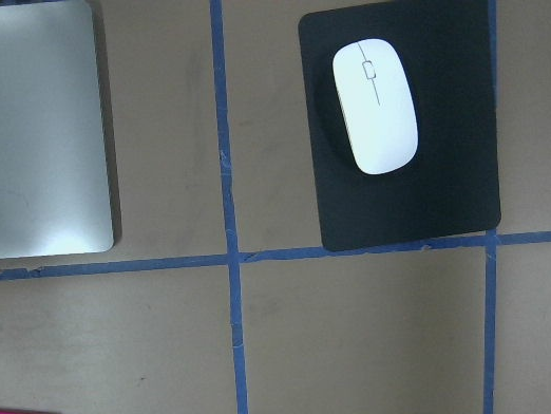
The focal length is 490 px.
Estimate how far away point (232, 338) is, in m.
0.462
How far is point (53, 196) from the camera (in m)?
0.435
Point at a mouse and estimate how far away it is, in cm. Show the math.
Position in the image: (375, 105)
Edges: (361, 40), (393, 170)
Span in pixels = sqrt((393 - 361)^2 + (170 - 40)^2) = 134 px
True span ≈ 11.3 cm
Distance = focal length * true span / span in pixels = 490 * 11.3 / 134 = 41.3 cm
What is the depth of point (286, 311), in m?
0.458
